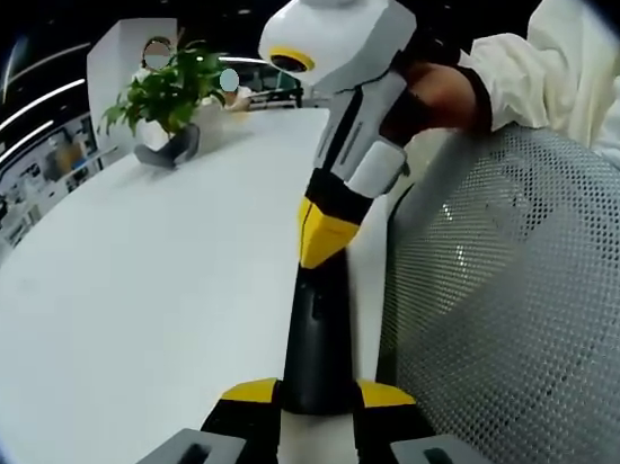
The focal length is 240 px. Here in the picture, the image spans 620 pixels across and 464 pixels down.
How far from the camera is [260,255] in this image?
22.1 cm

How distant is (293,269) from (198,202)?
20.6cm

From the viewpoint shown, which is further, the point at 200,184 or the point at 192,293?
the point at 200,184

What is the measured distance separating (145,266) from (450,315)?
0.282m

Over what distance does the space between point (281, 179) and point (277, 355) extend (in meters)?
0.279

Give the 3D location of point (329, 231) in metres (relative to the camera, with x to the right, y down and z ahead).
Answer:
(0.012, 0.000, 0.146)

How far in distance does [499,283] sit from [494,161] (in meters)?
0.089

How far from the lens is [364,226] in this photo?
253 mm

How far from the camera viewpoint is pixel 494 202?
121mm

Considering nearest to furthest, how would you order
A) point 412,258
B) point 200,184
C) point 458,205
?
point 458,205
point 412,258
point 200,184

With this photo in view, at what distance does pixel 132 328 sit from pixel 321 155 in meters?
0.208

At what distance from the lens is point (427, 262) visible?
163mm

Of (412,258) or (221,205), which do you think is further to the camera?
(221,205)

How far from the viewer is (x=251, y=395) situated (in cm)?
7.9

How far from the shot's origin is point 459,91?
0.111m

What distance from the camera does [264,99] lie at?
165.0 cm

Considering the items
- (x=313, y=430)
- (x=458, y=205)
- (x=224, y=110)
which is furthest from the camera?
(x=224, y=110)

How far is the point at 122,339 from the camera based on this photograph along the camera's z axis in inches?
5.50

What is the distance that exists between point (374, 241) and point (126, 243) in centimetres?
31.1

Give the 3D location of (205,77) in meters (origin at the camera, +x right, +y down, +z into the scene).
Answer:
(-0.276, -0.418, 0.490)

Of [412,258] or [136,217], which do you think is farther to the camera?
[136,217]

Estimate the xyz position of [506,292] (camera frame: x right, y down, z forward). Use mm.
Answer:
(105, 29, 92)

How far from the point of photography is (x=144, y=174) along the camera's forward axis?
19.61 inches
